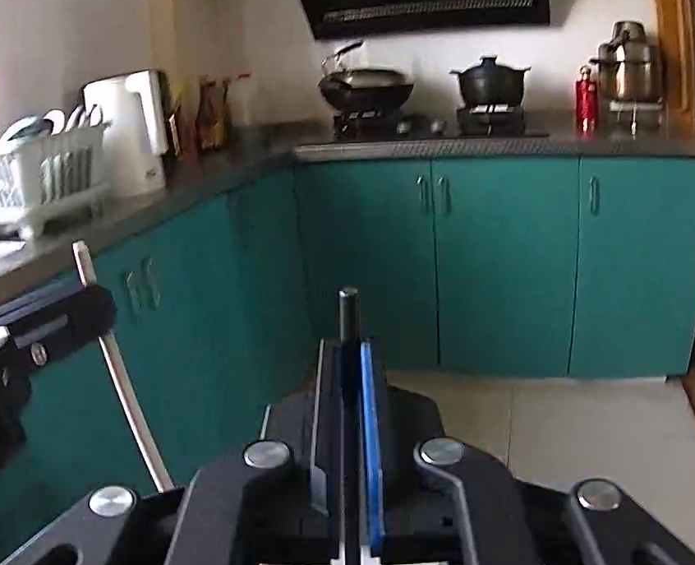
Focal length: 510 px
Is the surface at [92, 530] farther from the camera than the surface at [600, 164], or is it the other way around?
Probably the surface at [600, 164].
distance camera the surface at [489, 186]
Somewhere near 1.34m.
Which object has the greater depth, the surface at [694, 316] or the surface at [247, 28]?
The surface at [247, 28] is more distant.
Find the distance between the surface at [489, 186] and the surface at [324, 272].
That's roughly 0.58m.
